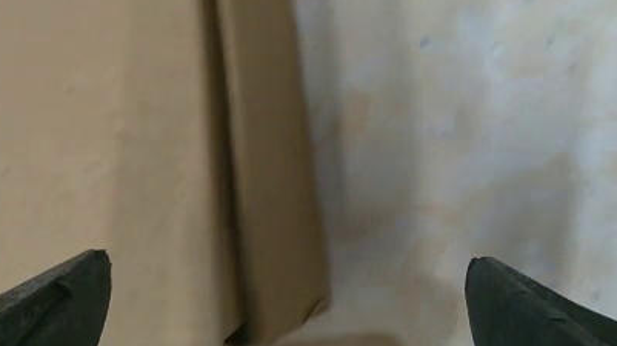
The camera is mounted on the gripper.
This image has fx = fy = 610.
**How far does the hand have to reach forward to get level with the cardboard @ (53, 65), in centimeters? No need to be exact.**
9

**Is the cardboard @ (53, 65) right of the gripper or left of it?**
left

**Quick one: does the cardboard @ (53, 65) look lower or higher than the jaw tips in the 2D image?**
higher

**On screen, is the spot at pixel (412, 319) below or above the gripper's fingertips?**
below

